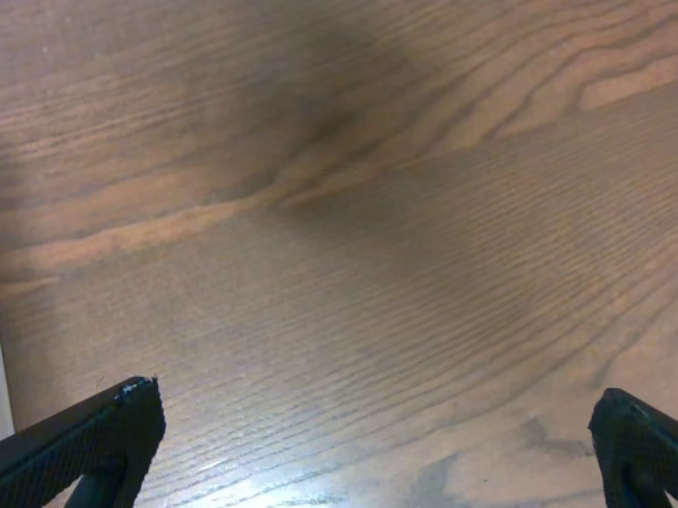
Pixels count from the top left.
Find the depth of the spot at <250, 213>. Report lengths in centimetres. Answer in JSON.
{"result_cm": 29.4}

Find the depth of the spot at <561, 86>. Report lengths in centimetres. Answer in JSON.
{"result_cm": 31.9}

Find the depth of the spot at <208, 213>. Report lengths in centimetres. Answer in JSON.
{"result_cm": 29.3}

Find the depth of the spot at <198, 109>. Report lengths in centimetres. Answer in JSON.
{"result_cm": 30.4}

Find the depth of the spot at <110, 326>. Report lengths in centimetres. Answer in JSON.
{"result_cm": 28.0}

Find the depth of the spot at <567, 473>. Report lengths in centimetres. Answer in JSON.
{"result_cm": 27.7}

